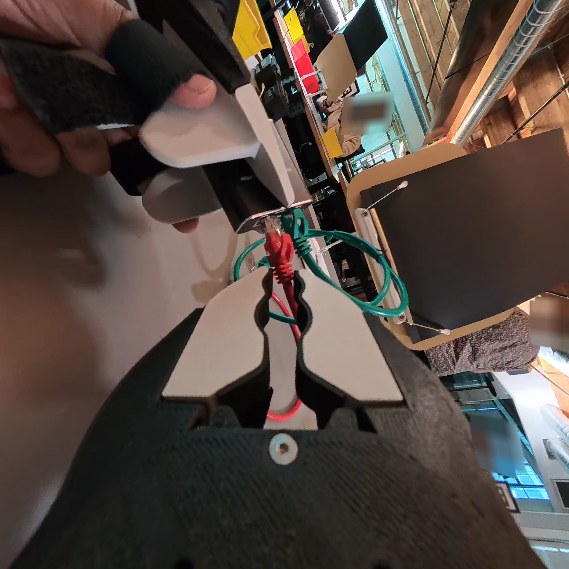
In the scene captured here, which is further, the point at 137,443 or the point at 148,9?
the point at 148,9

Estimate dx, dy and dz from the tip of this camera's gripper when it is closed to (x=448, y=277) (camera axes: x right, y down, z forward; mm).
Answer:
(292, -5, 279)

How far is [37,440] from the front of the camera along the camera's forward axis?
0.332 feet

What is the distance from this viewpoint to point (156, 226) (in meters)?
0.191

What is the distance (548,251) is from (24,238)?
2.334 feet

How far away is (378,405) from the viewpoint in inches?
2.50

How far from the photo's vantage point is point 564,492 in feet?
16.319

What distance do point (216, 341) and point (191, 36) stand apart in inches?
4.99

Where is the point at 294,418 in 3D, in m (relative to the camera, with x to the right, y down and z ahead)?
(0.011, 0.157, 0.280)

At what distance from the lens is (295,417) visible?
0.282 m

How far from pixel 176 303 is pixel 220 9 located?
20.2cm

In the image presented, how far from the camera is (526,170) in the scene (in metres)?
0.450

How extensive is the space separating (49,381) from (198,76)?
0.493 ft

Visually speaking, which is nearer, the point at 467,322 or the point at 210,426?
the point at 210,426

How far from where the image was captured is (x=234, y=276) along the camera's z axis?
254 millimetres

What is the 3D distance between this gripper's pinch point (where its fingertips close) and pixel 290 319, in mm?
73

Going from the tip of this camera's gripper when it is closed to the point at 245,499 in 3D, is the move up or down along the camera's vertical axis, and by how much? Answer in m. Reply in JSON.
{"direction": "down", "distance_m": 0.046}

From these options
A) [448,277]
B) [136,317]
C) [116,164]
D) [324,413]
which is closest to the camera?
[324,413]

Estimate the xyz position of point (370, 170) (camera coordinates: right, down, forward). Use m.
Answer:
(0.154, -0.204, 0.428)

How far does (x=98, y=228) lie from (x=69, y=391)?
95 mm

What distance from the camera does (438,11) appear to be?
4863 mm

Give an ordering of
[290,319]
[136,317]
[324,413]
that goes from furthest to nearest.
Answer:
[290,319], [136,317], [324,413]

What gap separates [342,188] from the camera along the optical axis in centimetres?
170.6

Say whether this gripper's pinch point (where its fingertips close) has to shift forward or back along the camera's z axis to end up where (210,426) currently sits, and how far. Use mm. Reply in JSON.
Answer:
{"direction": "back", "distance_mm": 88}

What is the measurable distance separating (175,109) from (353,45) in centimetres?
216.3

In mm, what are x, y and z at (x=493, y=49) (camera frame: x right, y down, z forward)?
(2723, -3059, 3113)
